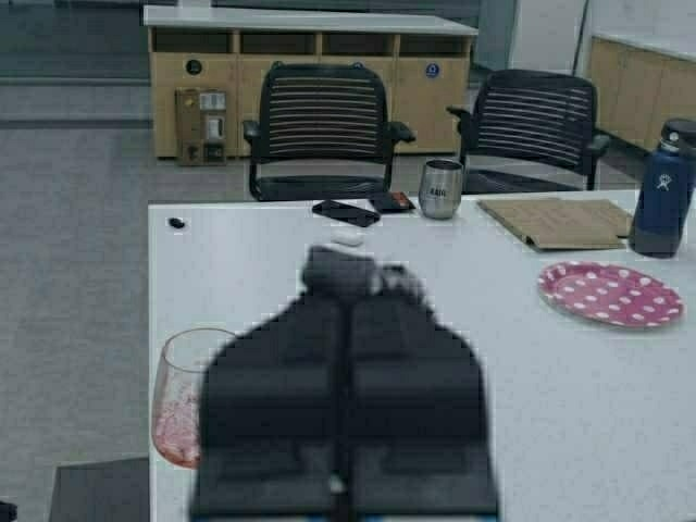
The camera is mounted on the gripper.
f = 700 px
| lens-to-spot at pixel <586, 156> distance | 2.14 m |
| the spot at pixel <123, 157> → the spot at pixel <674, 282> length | 3.72 m |
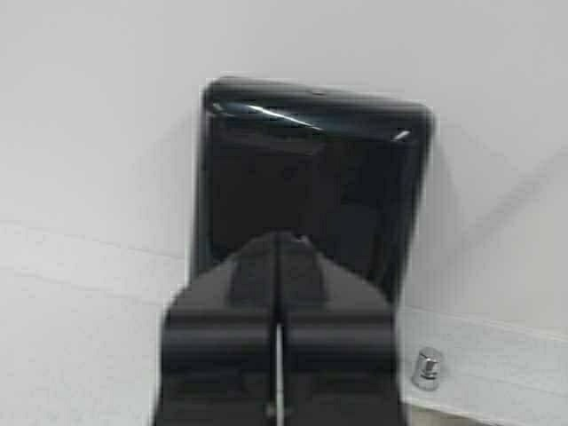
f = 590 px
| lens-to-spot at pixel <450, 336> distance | 0.93 m |
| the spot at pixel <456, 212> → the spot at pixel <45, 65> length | 0.68 m |
